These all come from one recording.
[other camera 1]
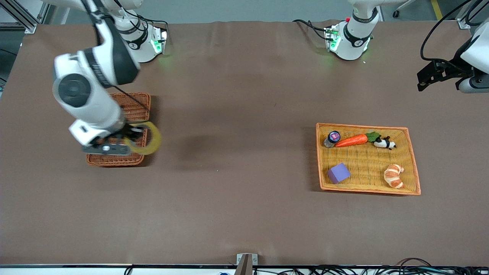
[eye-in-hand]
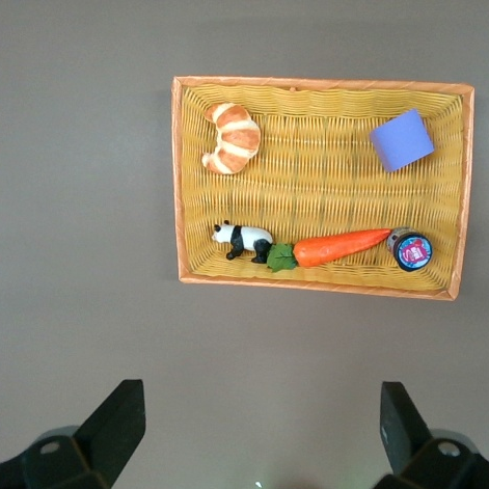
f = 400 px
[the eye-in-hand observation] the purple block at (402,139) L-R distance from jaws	right: 15.8cm
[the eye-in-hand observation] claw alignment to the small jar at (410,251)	right: 16.9cm and up: 3.3cm
